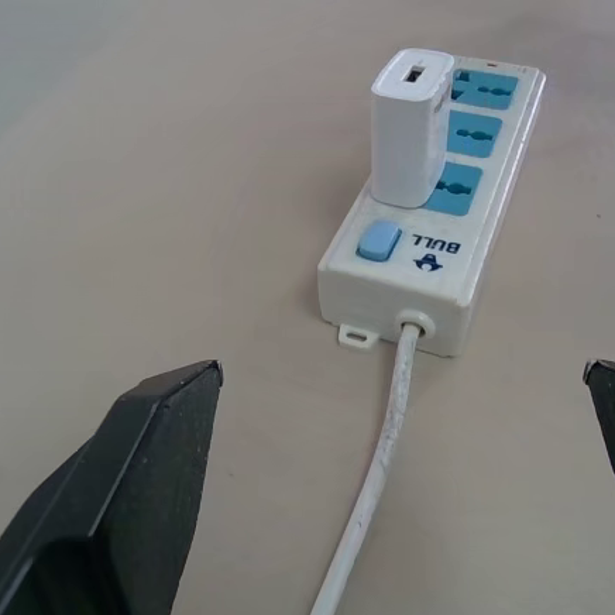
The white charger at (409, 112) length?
~0.056 metres

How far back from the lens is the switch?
~0.198 metres

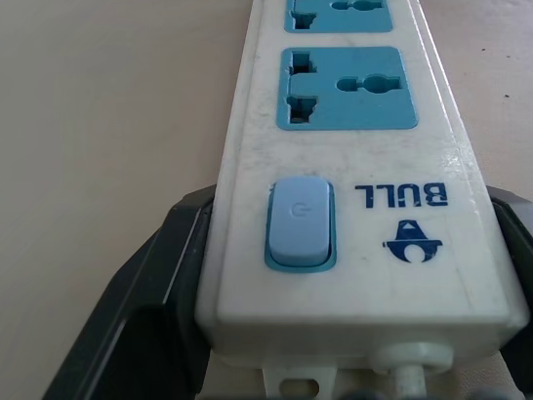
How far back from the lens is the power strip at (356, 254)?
~0.068 metres

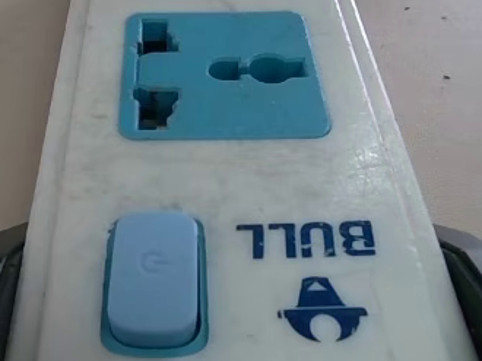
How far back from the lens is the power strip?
~0.068 metres

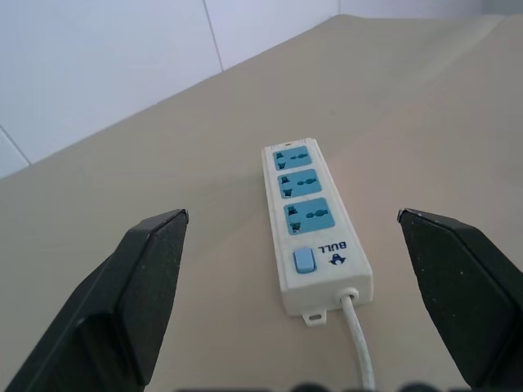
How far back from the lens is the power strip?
~0.193 metres

